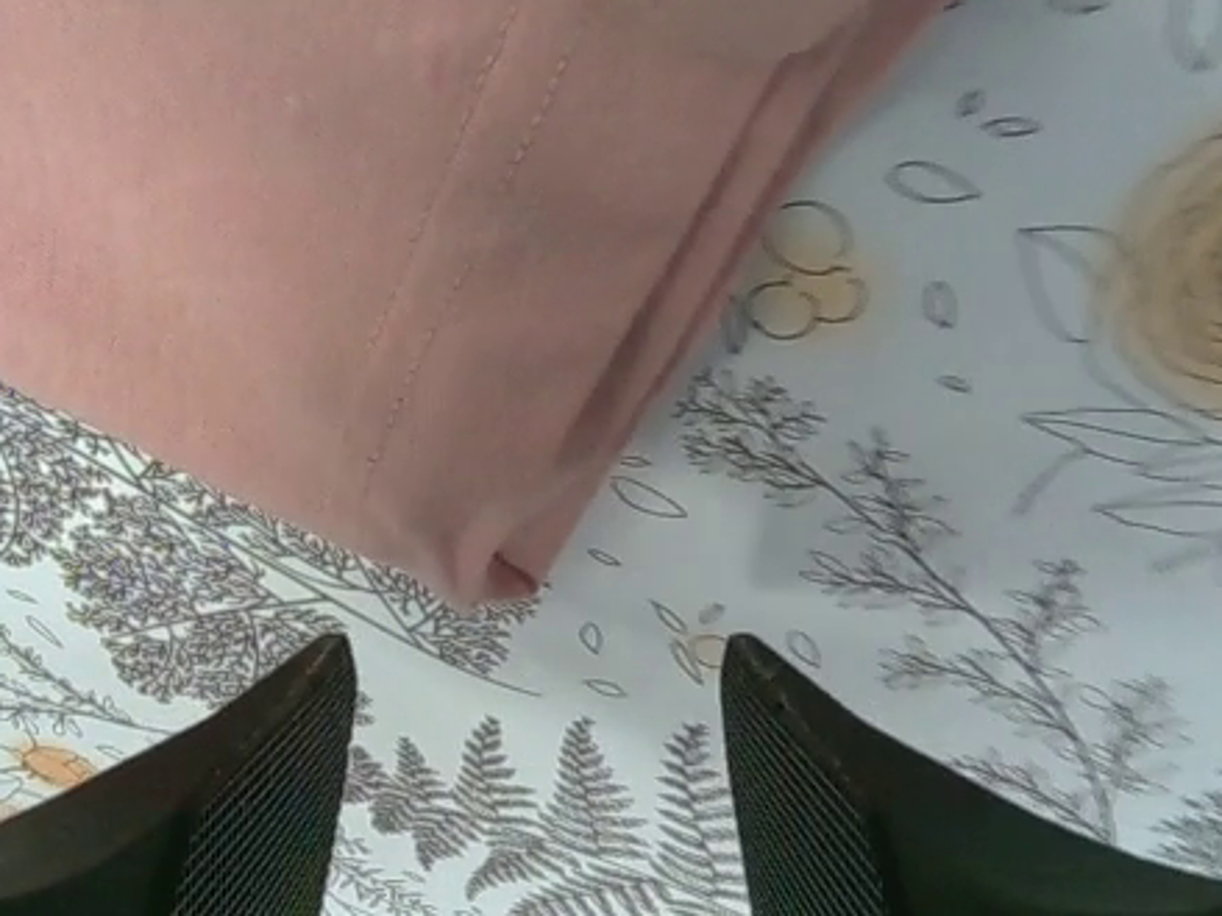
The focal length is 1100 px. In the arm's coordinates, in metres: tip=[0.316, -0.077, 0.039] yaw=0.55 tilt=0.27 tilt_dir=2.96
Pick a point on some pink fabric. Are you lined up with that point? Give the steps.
Pink fabric: pixel (340, 162)
Spot straight below the gripper: (552, 588)
Offset right in the image: about -0.024 m
Offset up in the image: about 0.062 m
Image right, in the arm's axes = (cos(yaw), sin(yaw)) = (cos(0.55), sin(0.55)) = (0.853, 0.523)
Image up, in the arm's axes = (-sin(yaw), cos(yaw)) = (-0.523, 0.853)
Move = offset right * image right + offset up * image up = -0.024 * (0.853, 0.523) + 0.062 * (-0.523, 0.853) = (-0.053, 0.040) m
New position = tip + move = (0.316, -0.077) + (-0.053, 0.040) = (0.263, -0.037) m
Length of the move = sqrt((-0.053)^2 + 0.040^2) = 0.066 m
Lined up (within 0.02 m)? 0.066 >= 0.02, so no
